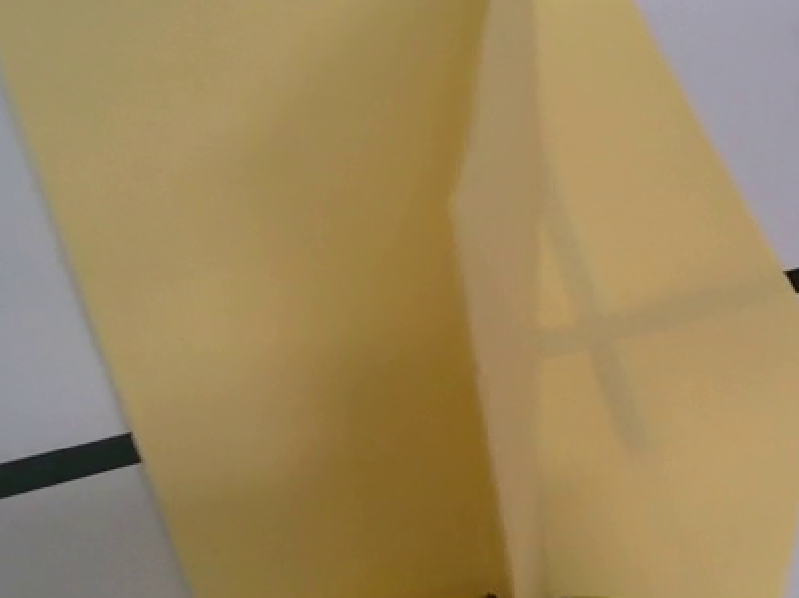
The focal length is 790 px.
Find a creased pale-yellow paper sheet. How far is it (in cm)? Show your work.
Position in the image: (449, 317)
Edges: (130, 419), (733, 194)
Size in pixels = sqrt((733 - 130)**2 + (419 - 194)**2) = 644 px
True size ~ 9.4 cm
Distance = focal length * true size / size in pixels = 790 * 9.4 / 644 = 11.5 cm
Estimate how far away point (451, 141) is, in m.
0.12
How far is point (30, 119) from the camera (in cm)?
10.2
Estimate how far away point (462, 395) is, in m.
0.10
